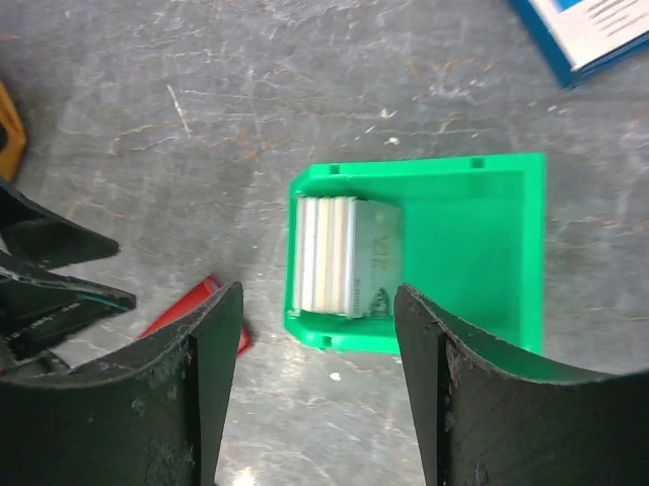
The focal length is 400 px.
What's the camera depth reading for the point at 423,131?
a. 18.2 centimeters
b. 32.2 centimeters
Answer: b. 32.2 centimeters
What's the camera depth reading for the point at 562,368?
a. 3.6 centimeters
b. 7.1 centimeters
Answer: b. 7.1 centimeters
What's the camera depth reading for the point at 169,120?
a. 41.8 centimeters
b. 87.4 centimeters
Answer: a. 41.8 centimeters
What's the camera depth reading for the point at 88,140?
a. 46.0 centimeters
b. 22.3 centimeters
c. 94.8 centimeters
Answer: a. 46.0 centimeters
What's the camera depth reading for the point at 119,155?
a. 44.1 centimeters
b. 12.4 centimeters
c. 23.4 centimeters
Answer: a. 44.1 centimeters
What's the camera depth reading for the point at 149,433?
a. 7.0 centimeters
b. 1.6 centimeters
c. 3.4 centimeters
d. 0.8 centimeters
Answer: a. 7.0 centimeters
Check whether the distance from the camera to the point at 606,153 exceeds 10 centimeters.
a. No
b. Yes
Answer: b. Yes
